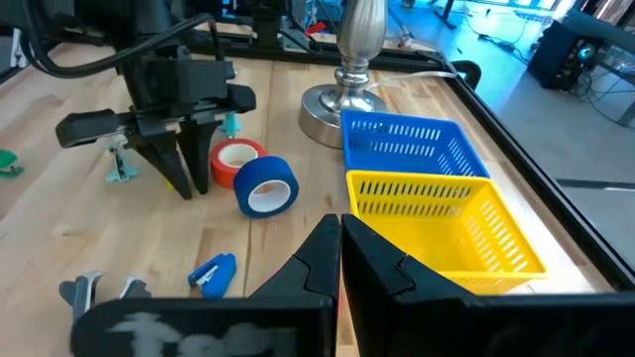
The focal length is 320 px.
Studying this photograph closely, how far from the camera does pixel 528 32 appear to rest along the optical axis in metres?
3.79

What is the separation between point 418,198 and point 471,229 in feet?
0.21

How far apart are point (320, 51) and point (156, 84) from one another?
0.43 metres

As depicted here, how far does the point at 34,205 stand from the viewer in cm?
30.5

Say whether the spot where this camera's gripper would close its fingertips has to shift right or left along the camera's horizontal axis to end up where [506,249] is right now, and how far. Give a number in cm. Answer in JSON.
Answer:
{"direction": "right", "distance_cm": 16.4}

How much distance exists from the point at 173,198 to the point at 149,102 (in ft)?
0.33

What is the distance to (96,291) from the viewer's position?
253mm

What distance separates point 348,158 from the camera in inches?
13.14

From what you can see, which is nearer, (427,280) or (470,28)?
(427,280)

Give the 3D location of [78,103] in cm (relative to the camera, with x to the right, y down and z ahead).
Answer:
(-32.5, -10.2, 43.9)

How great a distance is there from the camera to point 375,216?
13.51 inches

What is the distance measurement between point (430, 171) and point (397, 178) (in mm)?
125

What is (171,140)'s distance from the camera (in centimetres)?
29.7

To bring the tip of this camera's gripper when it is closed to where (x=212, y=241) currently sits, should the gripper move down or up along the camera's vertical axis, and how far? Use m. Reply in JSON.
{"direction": "down", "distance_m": 0.041}

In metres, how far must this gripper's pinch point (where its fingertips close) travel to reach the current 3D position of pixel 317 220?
0.23

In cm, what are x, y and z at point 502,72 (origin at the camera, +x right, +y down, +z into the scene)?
(187.1, -105.4, 321.5)

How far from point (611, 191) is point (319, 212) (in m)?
2.42

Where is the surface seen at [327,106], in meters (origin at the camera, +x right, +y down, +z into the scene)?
(0.016, -0.097, 0.438)

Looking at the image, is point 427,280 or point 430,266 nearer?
point 427,280

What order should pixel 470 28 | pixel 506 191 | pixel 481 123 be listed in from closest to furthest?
pixel 506 191 → pixel 481 123 → pixel 470 28

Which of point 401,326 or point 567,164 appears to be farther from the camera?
point 567,164

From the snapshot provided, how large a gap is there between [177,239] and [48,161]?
18.8 cm

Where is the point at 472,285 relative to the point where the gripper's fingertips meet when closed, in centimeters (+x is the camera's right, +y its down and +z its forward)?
(11.5, 6.7, 14.7)

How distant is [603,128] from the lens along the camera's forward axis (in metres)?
2.58

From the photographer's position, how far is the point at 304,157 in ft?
1.36

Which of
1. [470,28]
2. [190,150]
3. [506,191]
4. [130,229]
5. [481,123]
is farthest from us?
[470,28]

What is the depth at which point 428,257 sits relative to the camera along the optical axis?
316 millimetres
